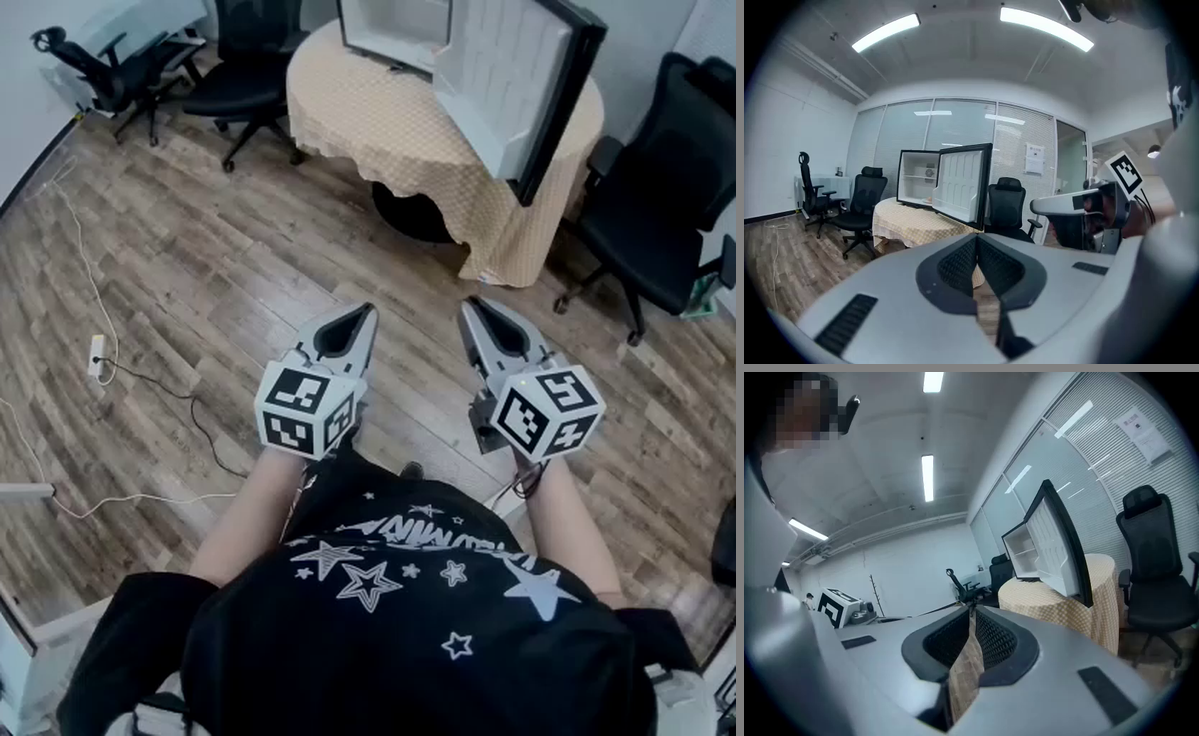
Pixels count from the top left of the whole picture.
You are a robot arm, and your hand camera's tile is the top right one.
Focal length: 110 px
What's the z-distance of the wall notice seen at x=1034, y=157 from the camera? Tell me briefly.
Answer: Looks like 1.60 m.
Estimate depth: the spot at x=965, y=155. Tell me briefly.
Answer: Depth: 0.63 m.
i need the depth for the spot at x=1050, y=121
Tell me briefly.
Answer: 1.60 m.
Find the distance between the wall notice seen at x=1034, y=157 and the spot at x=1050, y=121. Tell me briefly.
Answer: Roughly 0.88 m in a straight line.
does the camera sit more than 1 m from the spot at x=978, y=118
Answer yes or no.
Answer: Yes
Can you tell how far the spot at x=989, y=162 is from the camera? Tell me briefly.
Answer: Depth: 0.54 m.
